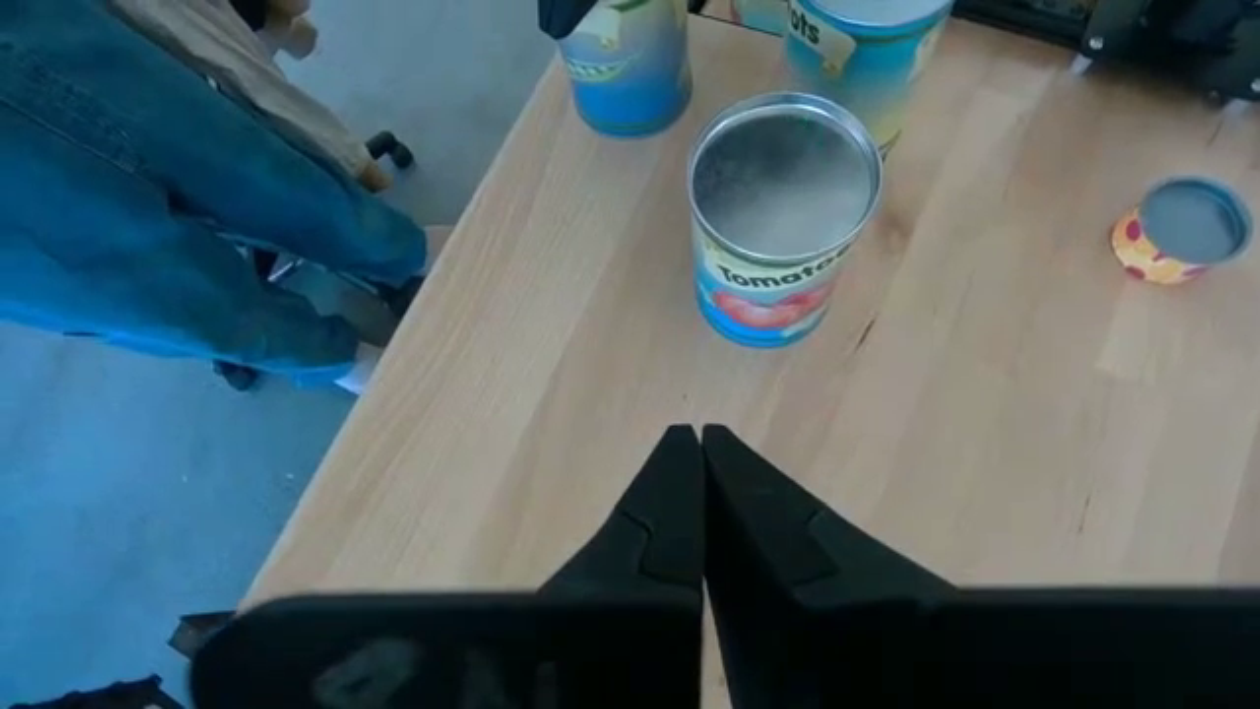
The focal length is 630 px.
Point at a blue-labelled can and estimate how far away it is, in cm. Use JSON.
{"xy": [784, 168], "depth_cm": 22.4}
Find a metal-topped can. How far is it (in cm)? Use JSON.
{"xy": [859, 42], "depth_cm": 24.3}
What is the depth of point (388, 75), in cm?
157.6
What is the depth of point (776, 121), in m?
0.228
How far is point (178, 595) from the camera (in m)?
1.295
